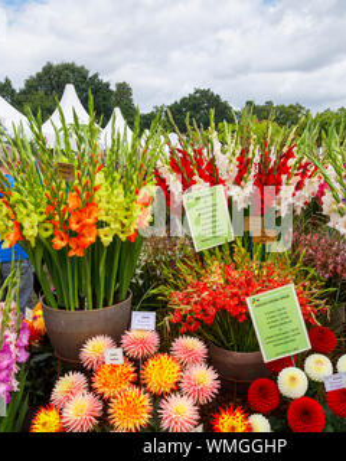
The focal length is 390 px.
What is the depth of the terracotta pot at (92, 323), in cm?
131.3
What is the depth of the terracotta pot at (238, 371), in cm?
130.4
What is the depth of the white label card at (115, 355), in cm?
115.4
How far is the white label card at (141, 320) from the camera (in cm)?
129.9
